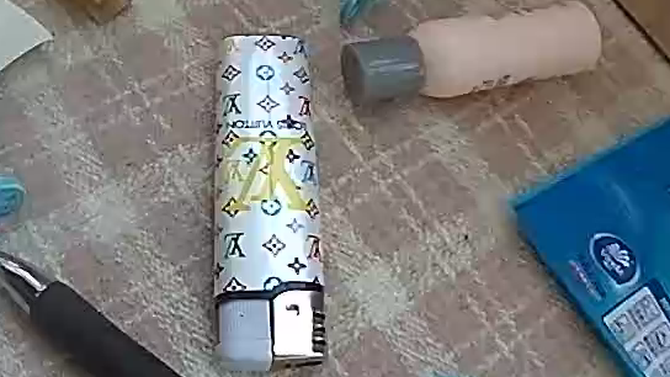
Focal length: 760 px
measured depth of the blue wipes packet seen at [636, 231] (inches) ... 7
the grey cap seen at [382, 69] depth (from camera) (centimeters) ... 17
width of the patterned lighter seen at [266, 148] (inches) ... 1
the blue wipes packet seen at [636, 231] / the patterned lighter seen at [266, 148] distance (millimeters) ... 96
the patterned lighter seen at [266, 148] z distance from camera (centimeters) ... 17
